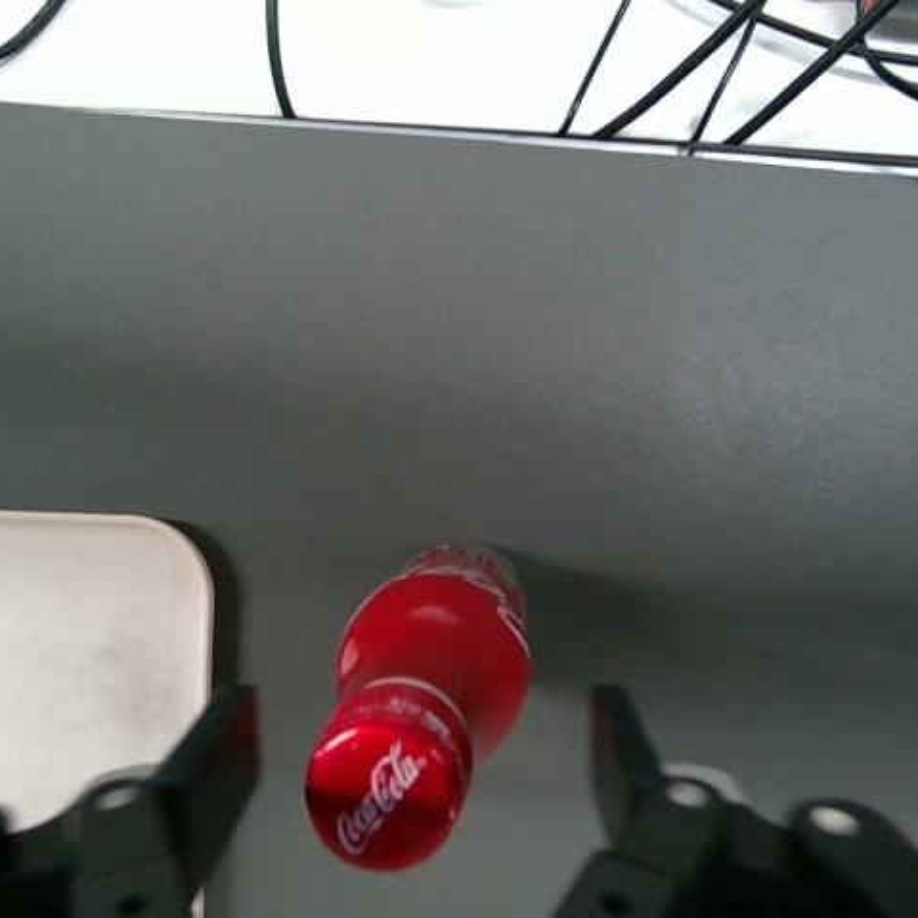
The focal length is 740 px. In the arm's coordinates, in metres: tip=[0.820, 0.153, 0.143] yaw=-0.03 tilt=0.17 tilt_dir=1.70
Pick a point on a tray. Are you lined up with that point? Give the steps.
Tray: pixel (14, 670)
Spot straight below the gripper: (413, 713)
Gap right in the picture ≈ -0.181 m
Gap up in the picture ≈ -0.025 m (as if seen from straight overhead; perspective puts the point's pixel above the landing spot)
Picture right, in the arm's axes = (cos(yaw), sin(yaw)) = (cos(-0.03), sin(-0.03)) = (1.000, -0.030)
Picture up, in the arm's axes = (-sin(yaw), cos(yaw)) = (0.030, 1.000)
Move = gap right · picture right + gap up · picture up = -0.181 · (1.000, -0.030) + (-0.025) · (0.030, 1.000) = (-0.182, -0.020) m
Goal = tip + move = (0.820, 0.153) + (-0.182, -0.020) = (0.638, 0.133) m
Distance to move = √((-0.182)² + (-0.020)²) = 0.183 m
Lined up (within 0.02 m)? 0.183 ≥ 0.02, so no
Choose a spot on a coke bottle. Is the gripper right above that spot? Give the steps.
Coke bottle: pixel (423, 718)
Spot straight below the gripper: (413, 713)
Gap right in the picture ≈ 0.005 m
Gap up in the picture ≈ 0.006 m
Picture right, in the arm's axes = (cos(yaw), sin(yaw)) = (cos(-0.03), sin(-0.03)) = (1.000, -0.030)
Picture up, in the arm's axes = (-sin(yaw), cos(yaw)) = (0.030, 1.000)
Move = gap right · picture right + gap up · picture up = 0.005 · (1.000, -0.030) + 0.006 · (0.030, 1.000) = (0.005, 0.006) m
Goal = tip + move = (0.820, 0.153) + (0.005, 0.006) = (0.825, 0.159) m
Distance to move = √(0.005² + 0.006²) = 0.008 m
Lined up (within 0.02 m)? 0.008 < 0.02, so yes
